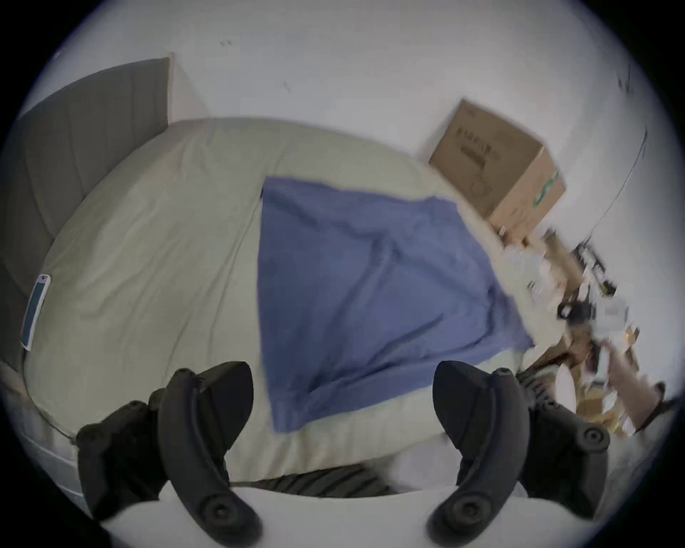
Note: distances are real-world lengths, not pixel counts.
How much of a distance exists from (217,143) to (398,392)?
78.5 cm

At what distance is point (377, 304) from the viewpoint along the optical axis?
30.9cm

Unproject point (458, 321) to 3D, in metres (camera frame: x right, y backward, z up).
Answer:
(0.228, -0.354, -0.092)

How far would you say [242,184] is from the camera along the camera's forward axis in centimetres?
38.4

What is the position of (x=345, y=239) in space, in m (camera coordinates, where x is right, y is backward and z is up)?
(0.006, -0.378, 0.067)

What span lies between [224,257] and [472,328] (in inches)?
18.65

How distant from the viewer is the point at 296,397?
19.5 cm

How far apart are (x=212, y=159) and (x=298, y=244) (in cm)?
38.9

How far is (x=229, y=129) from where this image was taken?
1.911 ft

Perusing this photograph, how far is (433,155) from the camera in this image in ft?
3.529

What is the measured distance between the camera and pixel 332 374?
225 mm

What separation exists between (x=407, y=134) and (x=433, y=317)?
3.591ft

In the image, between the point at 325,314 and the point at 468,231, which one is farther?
the point at 468,231

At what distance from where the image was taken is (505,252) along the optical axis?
0.763 meters

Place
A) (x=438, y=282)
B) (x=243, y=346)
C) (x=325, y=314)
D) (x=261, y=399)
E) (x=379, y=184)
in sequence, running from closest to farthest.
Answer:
(x=261, y=399) < (x=243, y=346) < (x=325, y=314) < (x=438, y=282) < (x=379, y=184)

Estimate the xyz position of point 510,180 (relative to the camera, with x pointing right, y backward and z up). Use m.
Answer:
(0.748, -0.639, 0.424)

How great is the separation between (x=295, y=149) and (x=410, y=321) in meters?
0.621

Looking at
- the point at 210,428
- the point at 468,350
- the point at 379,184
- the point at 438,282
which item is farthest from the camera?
the point at 379,184

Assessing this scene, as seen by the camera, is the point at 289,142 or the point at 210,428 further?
the point at 289,142

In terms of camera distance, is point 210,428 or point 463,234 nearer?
point 210,428

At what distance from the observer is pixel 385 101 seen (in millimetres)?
774

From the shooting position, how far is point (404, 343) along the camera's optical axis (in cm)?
28.4

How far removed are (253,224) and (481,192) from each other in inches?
39.88
